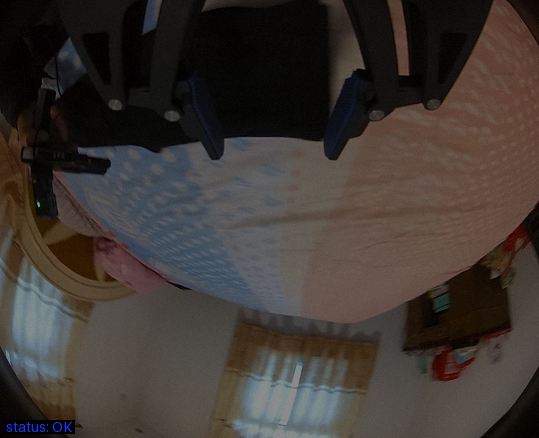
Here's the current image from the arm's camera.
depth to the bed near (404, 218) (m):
0.259
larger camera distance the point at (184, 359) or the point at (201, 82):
point at (184, 359)
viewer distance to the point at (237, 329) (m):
1.918
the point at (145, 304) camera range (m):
1.744
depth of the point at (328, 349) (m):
1.709
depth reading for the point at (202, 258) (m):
0.665
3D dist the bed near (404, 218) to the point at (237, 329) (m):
2.187
